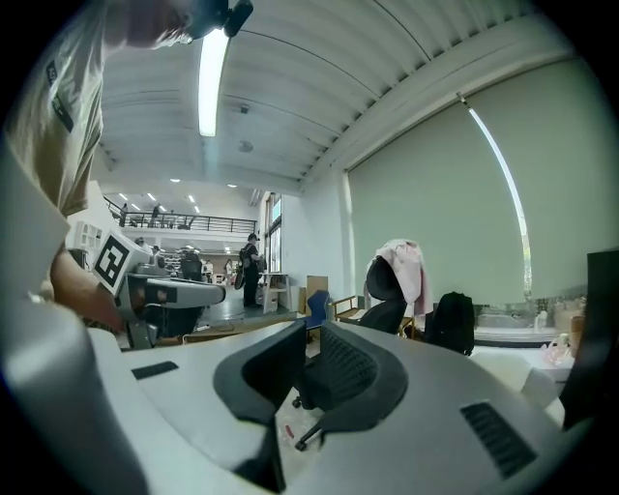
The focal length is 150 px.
[INFO] pixel 237,150 camera depth (metres): 1.96
[INFO] point-to-point distance the garment located at 407,265–pixel 278,191 (metres): 2.96
[INFO] point-to-point distance pixel 237,150–pixel 369,171 (metres): 2.06
[INFO] estimated depth of the garment located at 407,265 (metres): 0.45
[INFO] pixel 347,235 to pixel 418,171 straight line (metres): 1.14
